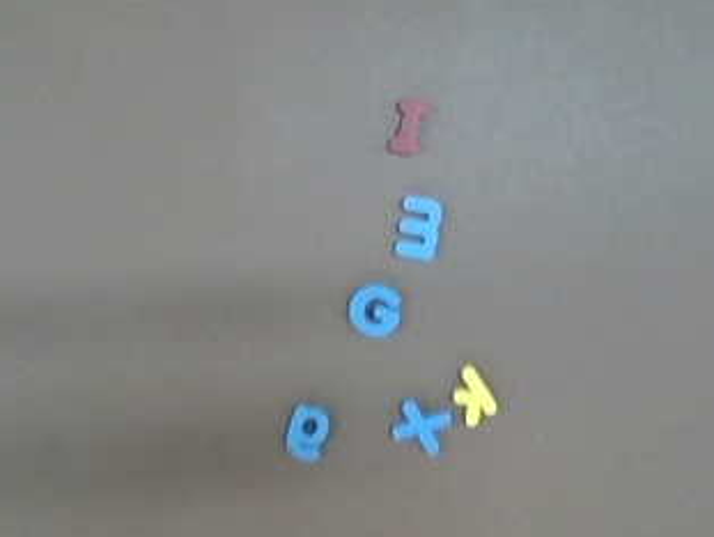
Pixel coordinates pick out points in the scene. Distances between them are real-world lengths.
Point <602, 489> lies at a distance from point <565, 485> of about 2.4 centimetres.
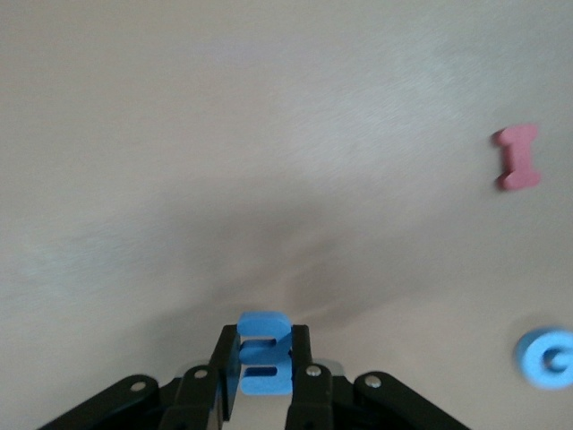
Point <88, 379> lies at a distance from point <473, 102> of about 26.5 centimetres.
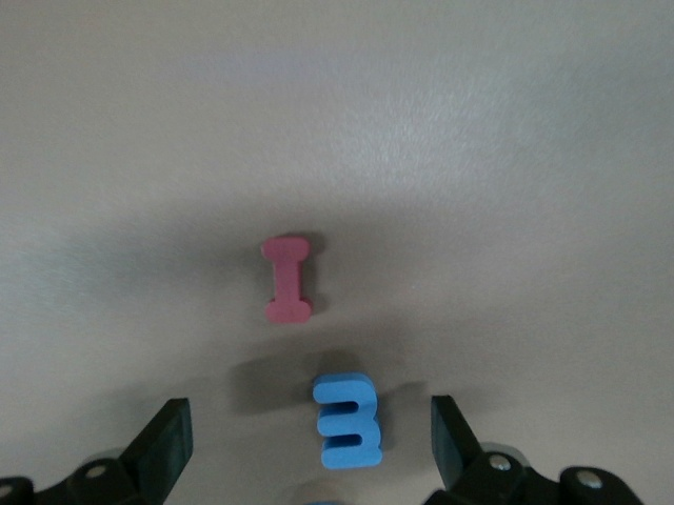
Point <588, 200> lies at a distance from point <498, 284> of about 4.6 centimetres.
